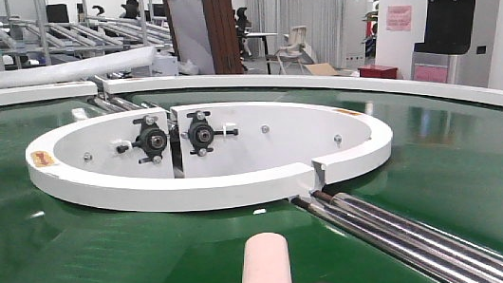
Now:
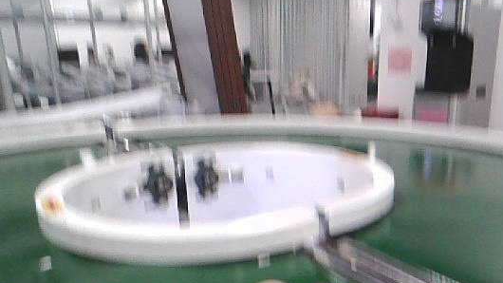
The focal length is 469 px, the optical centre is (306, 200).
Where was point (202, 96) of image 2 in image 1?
[196, 56]
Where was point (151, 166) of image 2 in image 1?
[144, 124]
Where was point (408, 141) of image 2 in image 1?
[407, 96]
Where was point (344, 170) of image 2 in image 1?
[340, 127]
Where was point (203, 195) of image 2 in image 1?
[197, 150]
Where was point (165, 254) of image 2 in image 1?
[159, 205]
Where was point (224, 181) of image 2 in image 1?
[218, 137]
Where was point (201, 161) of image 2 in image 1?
[195, 120]
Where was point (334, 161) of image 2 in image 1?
[330, 117]
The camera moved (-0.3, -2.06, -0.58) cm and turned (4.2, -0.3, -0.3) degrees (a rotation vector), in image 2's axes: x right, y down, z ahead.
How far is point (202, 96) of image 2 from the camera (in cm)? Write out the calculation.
Same point in image 1: (196, 56)
Lens distortion: small
Without the rotation = (196, 56) rotated by (-4.2, 0.3, 0.3) degrees = (201, 92)
Parallax in y = 92 - 96 = -4 px, too small to triangulate
Depth by eye ≈ 216.5 cm
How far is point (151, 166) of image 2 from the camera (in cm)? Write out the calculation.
Same point in image 1: (144, 124)
Lens distortion: small
Without the rotation = (144, 124) rotated by (-4.2, 0.3, 0.3) degrees = (149, 158)
Parallax in y = 158 - 166 = -8 px, too small to triangulate
Depth by eye ≈ 102.9 cm
